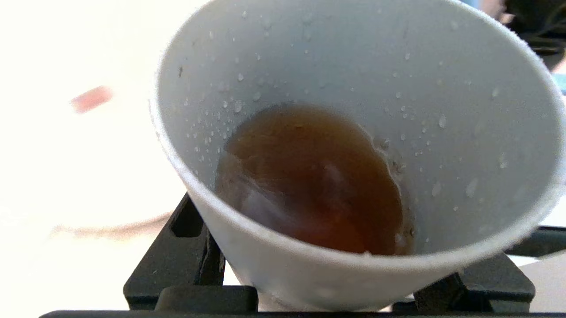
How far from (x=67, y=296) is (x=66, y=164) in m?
0.110

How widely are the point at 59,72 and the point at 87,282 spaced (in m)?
0.166

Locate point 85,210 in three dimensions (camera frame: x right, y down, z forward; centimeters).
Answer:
(-13.7, 3.3, 19.6)

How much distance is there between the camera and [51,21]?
9.0 cm

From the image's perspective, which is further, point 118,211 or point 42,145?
point 118,211

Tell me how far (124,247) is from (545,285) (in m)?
0.317

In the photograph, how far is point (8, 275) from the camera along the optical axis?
0.201 m

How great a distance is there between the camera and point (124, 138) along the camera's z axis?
14.0cm

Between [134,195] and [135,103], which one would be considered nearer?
[135,103]

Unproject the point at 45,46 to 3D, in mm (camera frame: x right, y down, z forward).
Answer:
(-80, -39, 95)

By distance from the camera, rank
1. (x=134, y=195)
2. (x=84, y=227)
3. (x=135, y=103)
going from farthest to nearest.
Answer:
(x=84, y=227), (x=134, y=195), (x=135, y=103)

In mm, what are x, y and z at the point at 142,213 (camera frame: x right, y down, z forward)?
(-102, 38, 205)

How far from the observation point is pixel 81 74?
0.351ft

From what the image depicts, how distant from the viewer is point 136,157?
0.154 m

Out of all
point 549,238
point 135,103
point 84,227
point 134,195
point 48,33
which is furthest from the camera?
point 549,238

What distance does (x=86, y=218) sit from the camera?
0.206m

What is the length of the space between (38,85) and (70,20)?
31mm

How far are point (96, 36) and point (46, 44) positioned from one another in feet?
0.050

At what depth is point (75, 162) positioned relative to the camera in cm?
14.7

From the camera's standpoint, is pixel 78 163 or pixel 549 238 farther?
pixel 549 238

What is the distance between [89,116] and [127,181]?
57 millimetres

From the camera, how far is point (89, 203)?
0.187 metres

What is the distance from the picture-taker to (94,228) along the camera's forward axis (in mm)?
223
